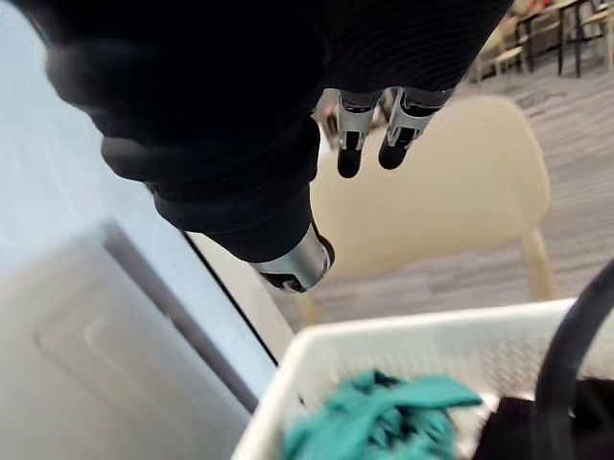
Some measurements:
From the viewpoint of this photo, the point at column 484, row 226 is 37 centimeters away.
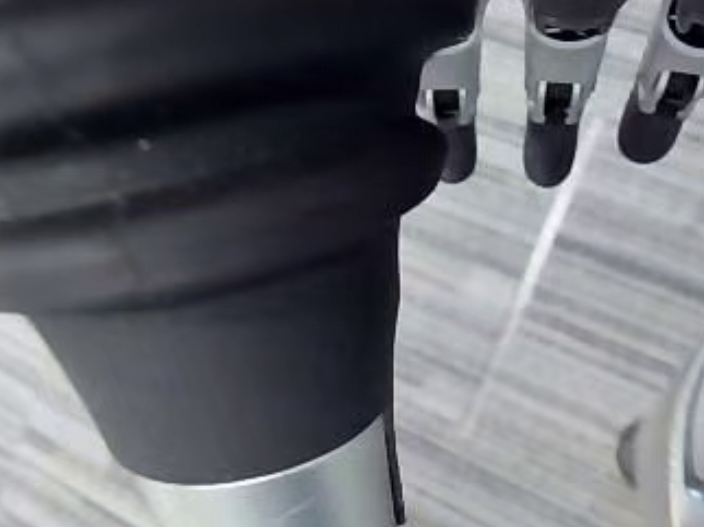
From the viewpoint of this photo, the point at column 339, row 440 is 7 centimeters away.
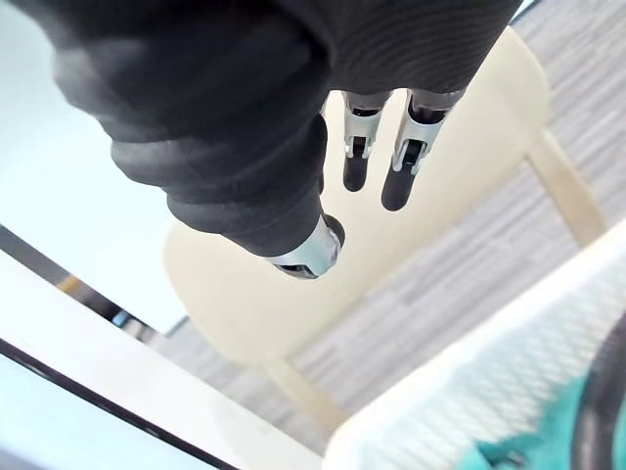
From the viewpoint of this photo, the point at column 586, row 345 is 21 centimeters away.
